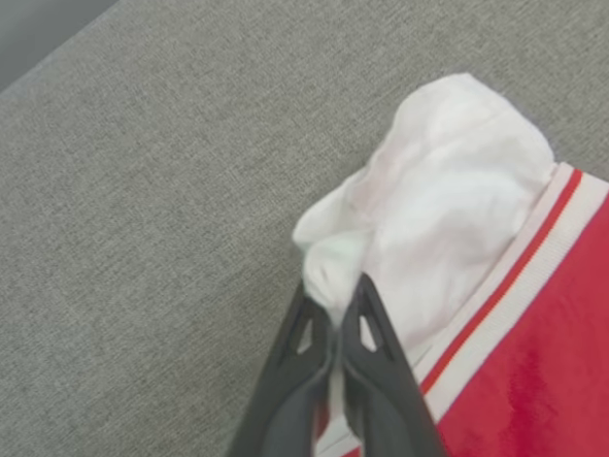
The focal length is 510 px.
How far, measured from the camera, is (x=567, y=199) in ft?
0.557

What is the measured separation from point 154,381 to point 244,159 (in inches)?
3.52

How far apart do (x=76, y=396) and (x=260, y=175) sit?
0.348ft

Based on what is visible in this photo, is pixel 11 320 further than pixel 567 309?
Yes

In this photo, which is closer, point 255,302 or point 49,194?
point 255,302

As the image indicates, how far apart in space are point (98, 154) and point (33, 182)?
2.9 cm

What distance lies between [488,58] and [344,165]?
0.072 metres

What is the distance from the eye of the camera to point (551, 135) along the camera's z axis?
189 millimetres

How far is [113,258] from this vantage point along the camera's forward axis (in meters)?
0.193

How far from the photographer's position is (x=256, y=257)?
0.188 metres

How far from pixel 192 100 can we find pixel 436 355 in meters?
0.137

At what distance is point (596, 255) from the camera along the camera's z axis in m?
0.171

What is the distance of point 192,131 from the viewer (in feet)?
0.670

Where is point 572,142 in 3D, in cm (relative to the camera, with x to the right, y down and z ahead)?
(10.1, -3.2, 18.8)

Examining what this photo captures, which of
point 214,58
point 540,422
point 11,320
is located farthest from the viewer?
point 214,58

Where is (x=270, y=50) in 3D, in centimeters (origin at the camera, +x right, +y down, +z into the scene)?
(-1.4, -7.3, 21.1)

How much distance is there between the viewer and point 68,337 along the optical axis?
188 millimetres

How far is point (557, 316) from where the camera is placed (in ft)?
0.556

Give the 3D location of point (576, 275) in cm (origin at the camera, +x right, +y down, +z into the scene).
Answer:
(9.4, 1.6, 17.0)

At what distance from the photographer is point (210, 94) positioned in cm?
20.8

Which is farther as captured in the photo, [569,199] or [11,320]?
[11,320]

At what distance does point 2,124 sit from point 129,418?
0.136 m

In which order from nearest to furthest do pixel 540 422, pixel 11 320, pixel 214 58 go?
pixel 540 422, pixel 11 320, pixel 214 58
